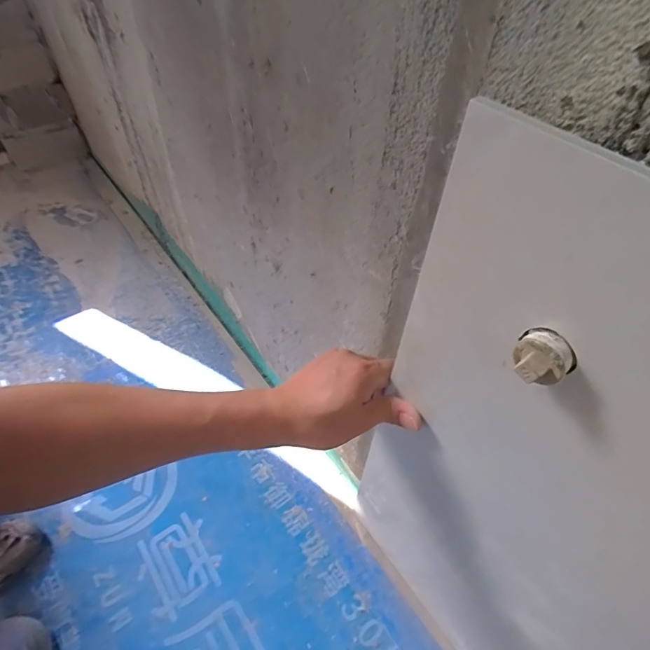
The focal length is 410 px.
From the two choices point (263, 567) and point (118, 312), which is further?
point (118, 312)

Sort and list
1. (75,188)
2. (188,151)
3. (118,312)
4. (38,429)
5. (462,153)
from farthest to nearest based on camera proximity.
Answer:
(75,188) → (118,312) → (188,151) → (38,429) → (462,153)

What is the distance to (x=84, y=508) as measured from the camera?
2.021ft

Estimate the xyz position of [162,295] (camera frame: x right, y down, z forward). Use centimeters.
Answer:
(-35.6, -6.4, 90.0)

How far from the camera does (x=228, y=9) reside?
355mm

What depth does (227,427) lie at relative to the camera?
0.320 metres

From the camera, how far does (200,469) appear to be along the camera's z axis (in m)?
0.663

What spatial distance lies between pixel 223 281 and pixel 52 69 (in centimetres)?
80.2

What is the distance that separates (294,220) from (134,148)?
1.909 feet

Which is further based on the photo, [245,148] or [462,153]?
[245,148]

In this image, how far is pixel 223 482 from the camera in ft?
2.137

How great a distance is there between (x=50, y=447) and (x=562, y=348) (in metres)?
0.313

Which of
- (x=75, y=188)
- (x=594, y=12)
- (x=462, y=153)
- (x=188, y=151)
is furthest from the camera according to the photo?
(x=75, y=188)

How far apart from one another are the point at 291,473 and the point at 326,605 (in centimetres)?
18.6

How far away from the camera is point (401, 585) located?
56.2 cm

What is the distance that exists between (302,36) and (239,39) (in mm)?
101

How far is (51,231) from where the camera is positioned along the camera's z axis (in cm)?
100.6

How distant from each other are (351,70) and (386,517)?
484 millimetres

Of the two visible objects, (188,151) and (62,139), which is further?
(62,139)

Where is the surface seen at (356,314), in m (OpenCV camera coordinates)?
(0.031, -0.010, 0.412)

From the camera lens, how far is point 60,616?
53.2 cm

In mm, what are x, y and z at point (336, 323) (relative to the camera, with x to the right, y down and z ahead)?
(13, -1, 456)

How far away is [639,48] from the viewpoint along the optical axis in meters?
0.152
